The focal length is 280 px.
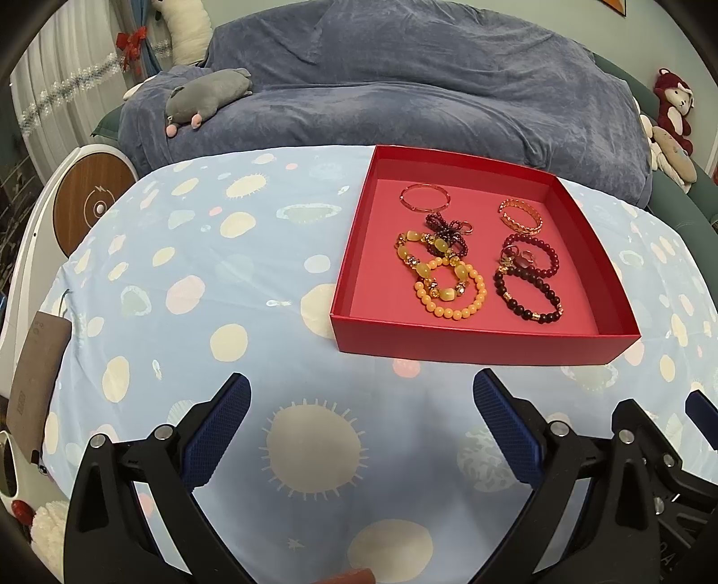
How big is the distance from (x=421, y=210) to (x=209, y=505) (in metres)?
0.33

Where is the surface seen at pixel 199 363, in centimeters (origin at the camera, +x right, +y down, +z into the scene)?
(-12.8, 5.7, 18.9)

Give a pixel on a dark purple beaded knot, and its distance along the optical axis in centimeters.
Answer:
(444,227), 26.0 centimeters

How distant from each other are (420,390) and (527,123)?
0.98 metres

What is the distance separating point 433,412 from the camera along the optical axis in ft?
0.55

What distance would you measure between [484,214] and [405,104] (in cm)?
64.9

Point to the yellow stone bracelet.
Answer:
(419, 258)

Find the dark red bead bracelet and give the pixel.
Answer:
(536,253)

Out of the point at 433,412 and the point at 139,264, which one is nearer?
the point at 433,412

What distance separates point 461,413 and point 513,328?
84 millimetres

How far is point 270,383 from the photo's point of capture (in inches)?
7.15

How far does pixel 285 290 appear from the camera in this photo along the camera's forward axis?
232 mm

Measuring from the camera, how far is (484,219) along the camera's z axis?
0.28m

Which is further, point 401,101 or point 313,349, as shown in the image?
point 401,101

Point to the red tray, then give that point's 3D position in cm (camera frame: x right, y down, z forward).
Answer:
(475, 348), at (7.4, 3.6, 16.3)

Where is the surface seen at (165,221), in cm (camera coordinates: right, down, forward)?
(-27.8, -10.1, 31.5)

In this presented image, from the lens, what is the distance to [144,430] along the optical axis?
0.15m

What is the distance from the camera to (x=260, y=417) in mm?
166

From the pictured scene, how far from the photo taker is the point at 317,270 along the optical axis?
0.24 meters

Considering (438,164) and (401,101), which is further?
(401,101)

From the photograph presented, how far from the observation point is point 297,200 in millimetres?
315
